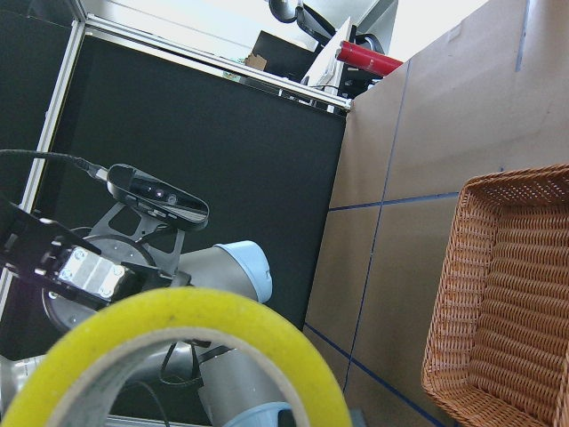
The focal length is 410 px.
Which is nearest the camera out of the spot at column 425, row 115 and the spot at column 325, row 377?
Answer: The spot at column 325, row 377
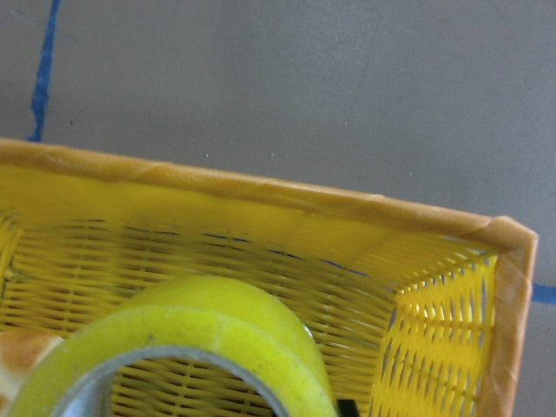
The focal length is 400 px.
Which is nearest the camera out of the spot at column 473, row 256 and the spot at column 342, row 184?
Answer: The spot at column 473, row 256
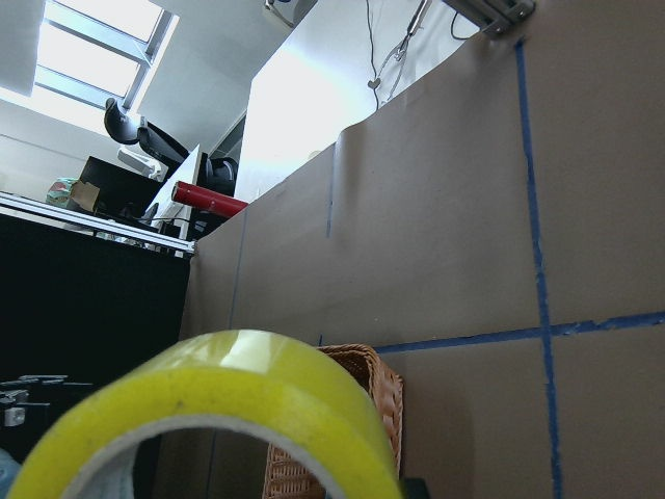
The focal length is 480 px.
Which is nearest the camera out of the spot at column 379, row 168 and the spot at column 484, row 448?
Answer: The spot at column 484, row 448
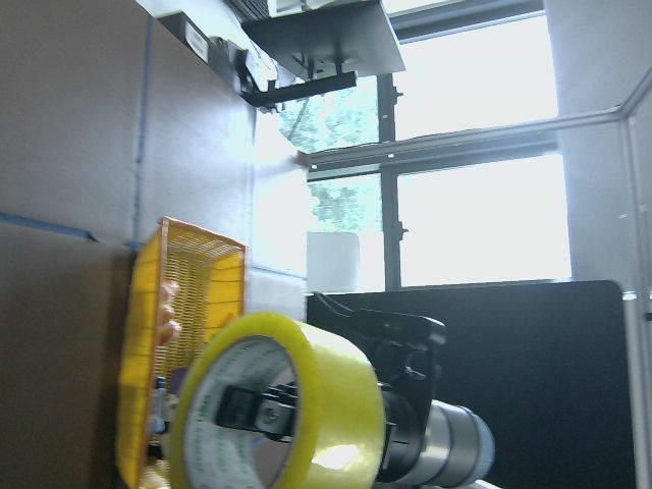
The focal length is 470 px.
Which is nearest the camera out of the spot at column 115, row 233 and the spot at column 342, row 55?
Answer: The spot at column 115, row 233
